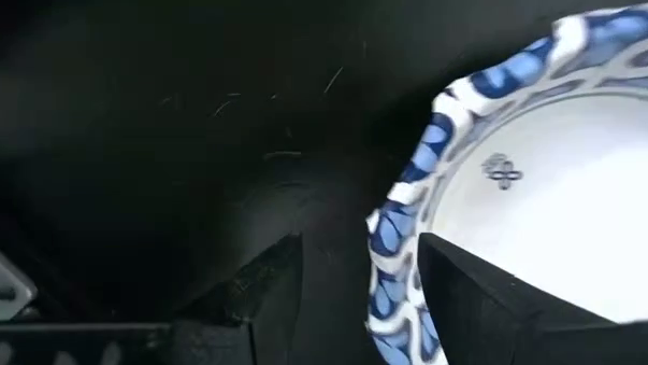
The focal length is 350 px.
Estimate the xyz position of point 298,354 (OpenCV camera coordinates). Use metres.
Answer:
(-0.014, 0.092, 0.184)

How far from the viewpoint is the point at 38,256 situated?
0.174 meters

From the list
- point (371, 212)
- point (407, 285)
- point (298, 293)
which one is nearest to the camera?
point (298, 293)

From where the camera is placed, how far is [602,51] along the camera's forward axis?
0.102 metres

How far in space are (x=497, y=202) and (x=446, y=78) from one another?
0.056 metres

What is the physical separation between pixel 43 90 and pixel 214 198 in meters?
0.089

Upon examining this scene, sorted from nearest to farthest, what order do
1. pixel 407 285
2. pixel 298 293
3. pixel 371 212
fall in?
pixel 298 293, pixel 407 285, pixel 371 212

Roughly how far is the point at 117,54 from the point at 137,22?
17 millimetres

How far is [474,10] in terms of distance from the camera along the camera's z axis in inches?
5.11

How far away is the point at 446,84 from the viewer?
5.45 inches

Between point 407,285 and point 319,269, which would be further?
point 319,269

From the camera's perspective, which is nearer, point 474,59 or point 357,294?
point 474,59

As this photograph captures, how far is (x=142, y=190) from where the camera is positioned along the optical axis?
0.166 meters

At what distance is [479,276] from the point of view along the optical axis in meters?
0.074

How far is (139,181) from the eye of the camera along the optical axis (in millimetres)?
165

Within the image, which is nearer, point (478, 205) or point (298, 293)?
point (298, 293)

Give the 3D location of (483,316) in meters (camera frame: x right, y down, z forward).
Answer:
(0.032, 0.027, 0.068)

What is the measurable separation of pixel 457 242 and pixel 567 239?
46 mm

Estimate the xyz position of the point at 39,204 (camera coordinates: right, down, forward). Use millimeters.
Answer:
(-141, 11, 173)

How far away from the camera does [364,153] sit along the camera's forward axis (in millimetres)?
150

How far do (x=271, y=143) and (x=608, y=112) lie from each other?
0.444 ft

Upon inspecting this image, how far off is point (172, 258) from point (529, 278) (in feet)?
0.552

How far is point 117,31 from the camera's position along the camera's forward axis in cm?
14.6
